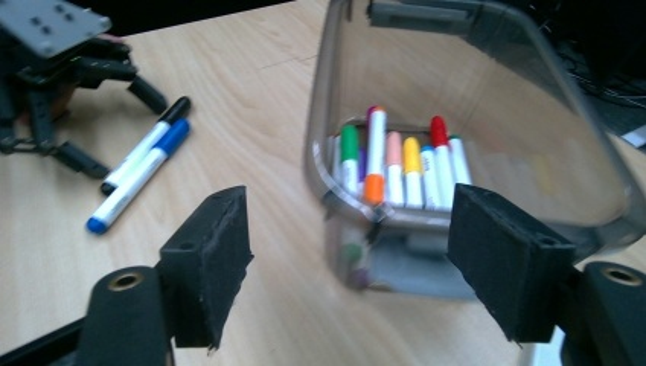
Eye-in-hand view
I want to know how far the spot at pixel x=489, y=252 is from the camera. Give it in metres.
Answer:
0.081 m
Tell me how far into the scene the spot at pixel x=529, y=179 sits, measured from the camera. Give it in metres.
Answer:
0.245 m
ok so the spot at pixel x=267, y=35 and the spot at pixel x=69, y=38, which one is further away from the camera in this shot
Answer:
The spot at pixel x=267, y=35
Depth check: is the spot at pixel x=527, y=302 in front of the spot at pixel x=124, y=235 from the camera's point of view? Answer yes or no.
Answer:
Yes
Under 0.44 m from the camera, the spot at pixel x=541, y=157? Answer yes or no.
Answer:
Yes
